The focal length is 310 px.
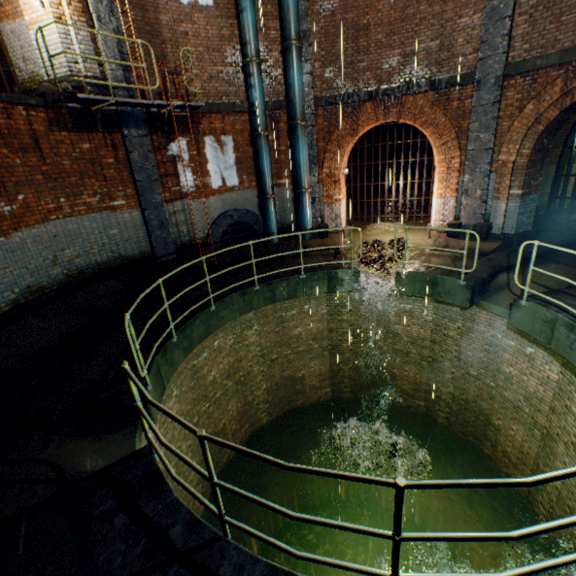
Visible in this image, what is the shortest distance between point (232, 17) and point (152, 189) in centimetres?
572

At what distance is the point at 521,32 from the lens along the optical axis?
7.89 m

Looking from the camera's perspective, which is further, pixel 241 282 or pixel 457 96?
pixel 457 96

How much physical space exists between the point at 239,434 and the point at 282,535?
5892mm

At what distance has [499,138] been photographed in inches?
351

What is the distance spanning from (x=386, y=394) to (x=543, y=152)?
28.5ft

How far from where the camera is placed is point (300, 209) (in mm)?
11270

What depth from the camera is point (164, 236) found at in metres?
9.73

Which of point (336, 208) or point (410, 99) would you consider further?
point (336, 208)

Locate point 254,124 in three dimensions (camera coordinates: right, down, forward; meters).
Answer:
(-1.07, -5.32, 10.05)

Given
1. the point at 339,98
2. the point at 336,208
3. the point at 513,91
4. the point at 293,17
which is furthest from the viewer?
the point at 336,208

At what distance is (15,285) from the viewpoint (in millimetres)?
6613

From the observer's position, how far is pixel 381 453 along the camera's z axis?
11.8 m

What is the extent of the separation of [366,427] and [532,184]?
379 inches

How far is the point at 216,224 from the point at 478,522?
40.9 ft

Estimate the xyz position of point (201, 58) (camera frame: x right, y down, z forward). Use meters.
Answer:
(-2.59, -6.89, 9.26)

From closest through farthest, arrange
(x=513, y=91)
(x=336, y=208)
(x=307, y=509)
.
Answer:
(x=513, y=91) < (x=336, y=208) < (x=307, y=509)

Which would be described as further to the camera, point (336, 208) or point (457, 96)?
point (336, 208)

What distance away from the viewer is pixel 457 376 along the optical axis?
880cm

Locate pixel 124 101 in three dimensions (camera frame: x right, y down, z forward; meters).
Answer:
(-3.88, -4.44, 7.37)

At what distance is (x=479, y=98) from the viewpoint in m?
8.76

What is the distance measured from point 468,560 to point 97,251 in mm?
14990

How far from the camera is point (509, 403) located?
7547 mm
